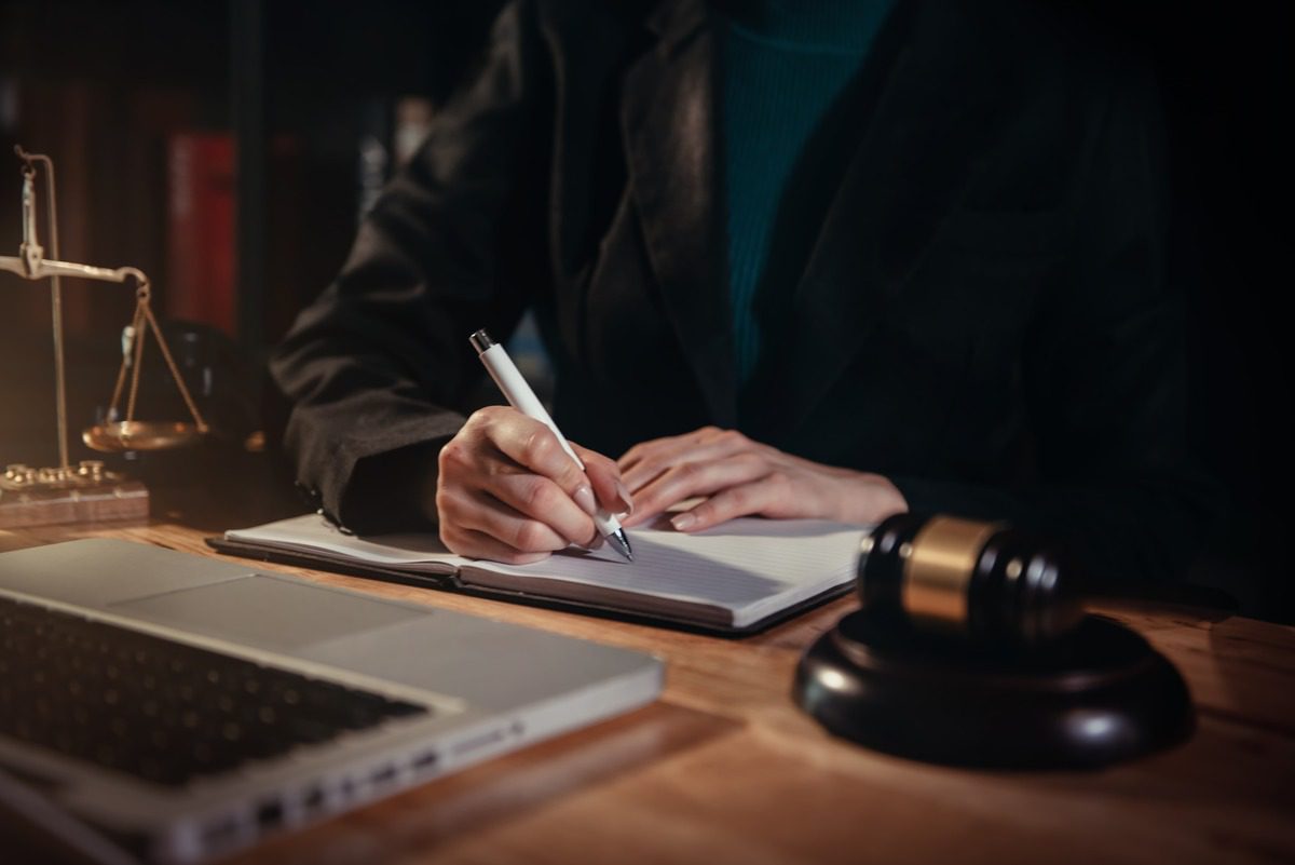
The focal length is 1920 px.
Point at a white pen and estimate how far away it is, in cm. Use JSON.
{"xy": [539, 414], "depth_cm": 103.5}
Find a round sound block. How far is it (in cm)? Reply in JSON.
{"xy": [993, 697], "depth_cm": 75.8}
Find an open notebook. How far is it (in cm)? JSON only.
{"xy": [602, 581], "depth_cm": 94.4}
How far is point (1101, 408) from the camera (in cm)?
140.4
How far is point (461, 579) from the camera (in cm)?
98.6
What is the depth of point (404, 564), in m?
1.00
